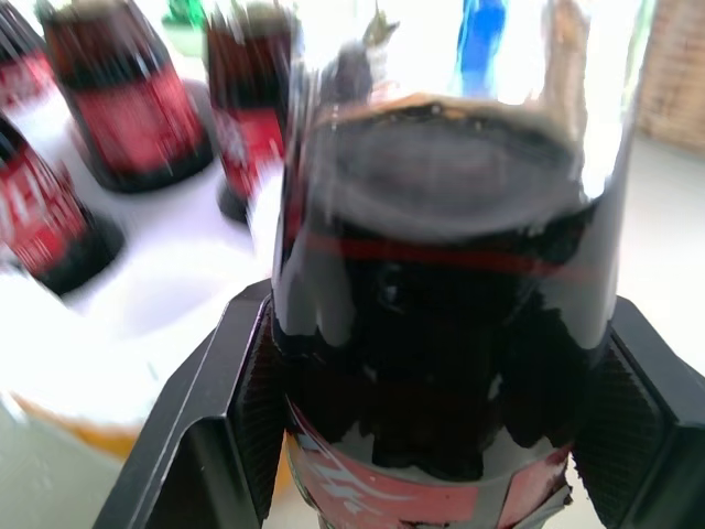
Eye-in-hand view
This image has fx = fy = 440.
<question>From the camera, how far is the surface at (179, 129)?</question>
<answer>20.1 centimetres</answer>
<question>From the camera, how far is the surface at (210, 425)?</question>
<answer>5.6 centimetres</answer>
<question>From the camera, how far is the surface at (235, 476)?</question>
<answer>6.0 centimetres</answer>
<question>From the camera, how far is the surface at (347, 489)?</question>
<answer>6.3 centimetres</answer>
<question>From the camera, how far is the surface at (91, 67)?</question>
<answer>17.4 centimetres</answer>
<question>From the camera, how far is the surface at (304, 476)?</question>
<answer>7.0 centimetres</answer>
